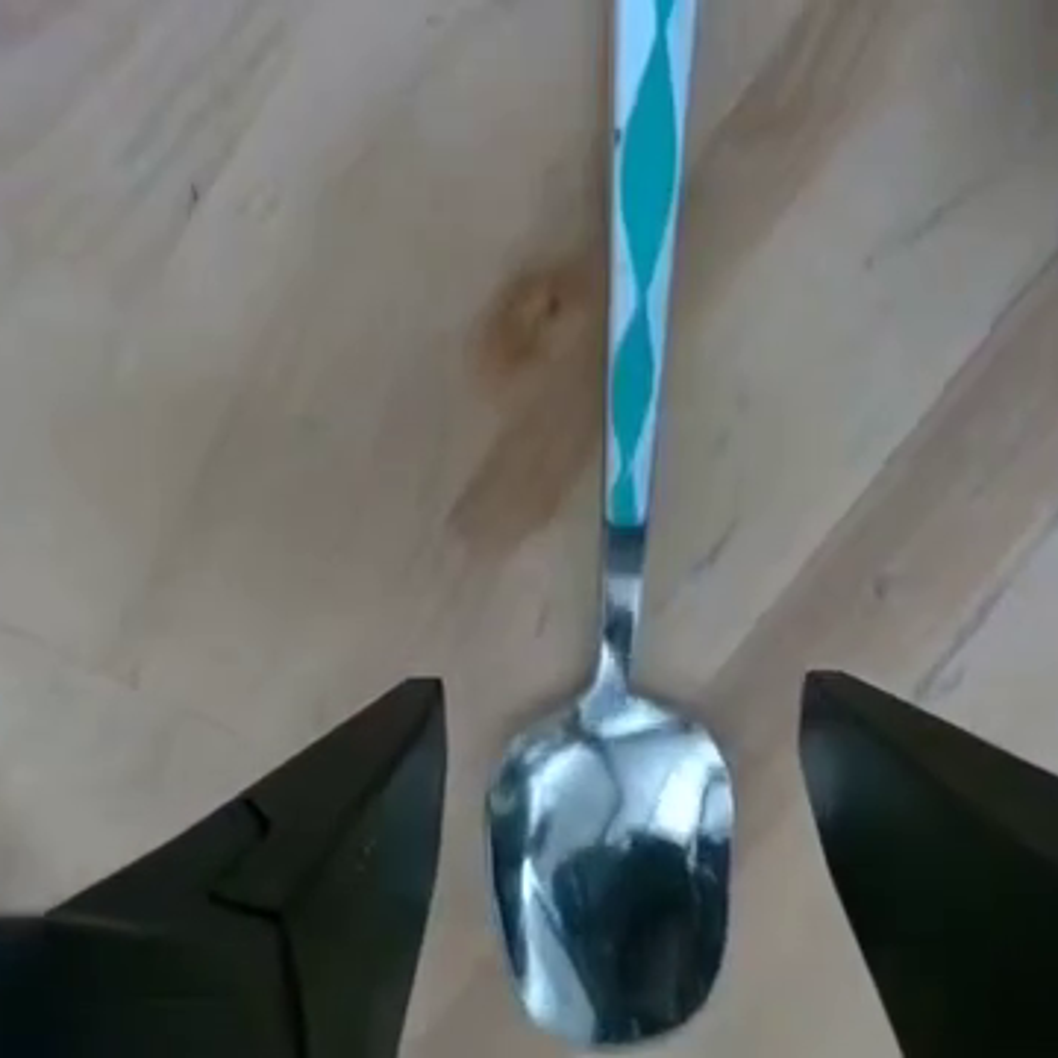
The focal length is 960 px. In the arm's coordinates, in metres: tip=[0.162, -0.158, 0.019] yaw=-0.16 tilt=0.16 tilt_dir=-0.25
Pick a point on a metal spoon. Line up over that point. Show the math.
Metal spoon: pixel (606, 865)
Where the gripper would land: (570, 607)
Error right in the picture ≈ 0.002 m
Error up in the picture ≈ -0.030 m
Picture right, in the arm's axes = (cos(yaw), sin(yaw)) = (cos(-0.16), sin(-0.16)) = (0.987, -0.159)
Picture up, in the arm's axes = (-sin(yaw), cos(yaw)) = (0.159, 0.987)
Move = error right * picture right + error up * picture up = 0.002 * (0.987, -0.159) + (-0.030) * (0.159, 0.987) = (-0.003, -0.030) m
Target = tip + move = (0.162, -0.158) + (-0.003, -0.030) = (0.159, -0.188) m
Length of the move = sqrt((-0.003)^2 + (-0.030)^2) = 0.030 m
Lined up already (within 0.02 m)? 0.030 >= 0.02, so no
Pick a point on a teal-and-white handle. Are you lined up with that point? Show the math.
Teal-and-white handle: pixel (642, 265)
Where the gripper would land: (570, 607)
Error right in the picture ≈ 0.007 m
Error up in the picture ≈ 0.047 m
Picture right, in the arm's axes = (cos(yaw), sin(yaw)) = (cos(-0.16), sin(-0.16)) = (0.987, -0.159)
Picture up, in the arm's axes = (-sin(yaw), cos(yaw)) = (0.159, 0.987)
Move = error right * picture right + error up * picture up = 0.007 * (0.987, -0.159) + 0.047 * (0.159, 0.987) = (0.014, 0.045) m
Target = tip + move = (0.162, -0.158) + (0.014, 0.045) = (0.176, -0.113) m
Length of the move = sqrt(0.014^2 + 0.045^2) = 0.047 m
Lined up (within 0.02 m)? 0.047 >= 0.02, so no
